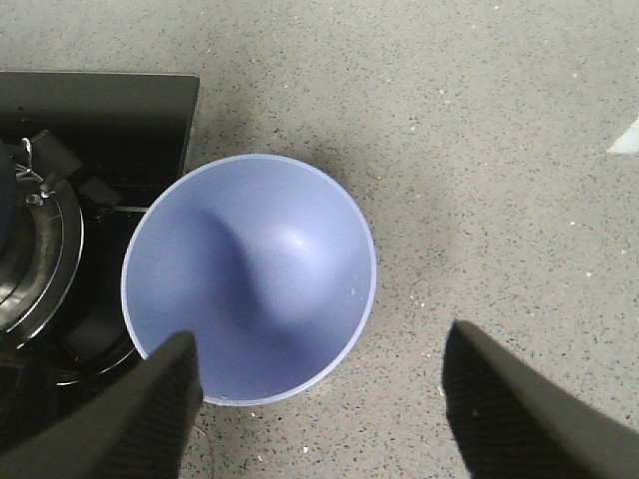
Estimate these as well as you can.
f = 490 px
**Question:** What is the depth gap between the gripper fingertips and the lighter blue bowl near (252, 256), along the approach direction only?
**Answer:** approx. 22.1 cm

**Question:** Is the closest approach of the TCP's axis to the lighter blue bowl near (252, 256) within 4.6 cm? (yes/no)
**Answer:** no

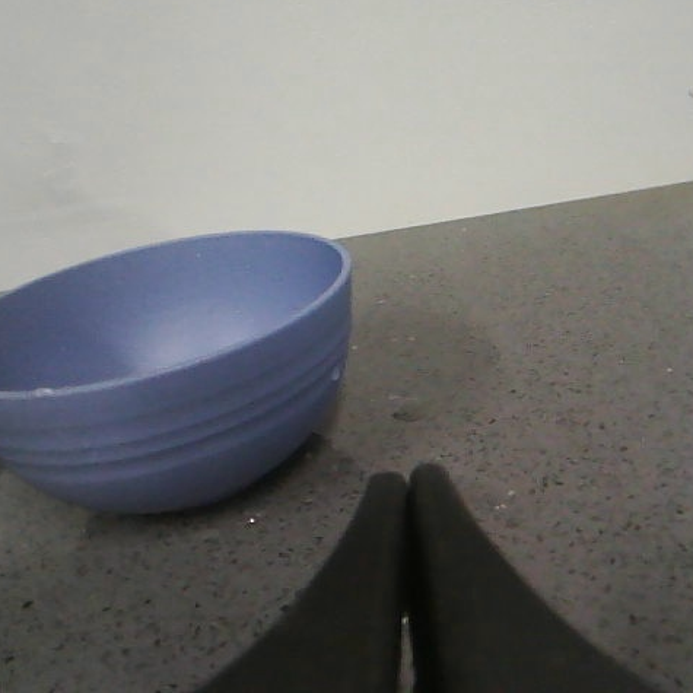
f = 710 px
**Question:** What is the depth gap between the gripper fingertips and the bowl near (140, 380), along the approach direction only?
**Answer:** approx. 8.5 cm

**Question:** Is the closest approach of the TCP's axis to the bowl near (140, 380) within 5 cm? (yes/no)
**Answer:** no

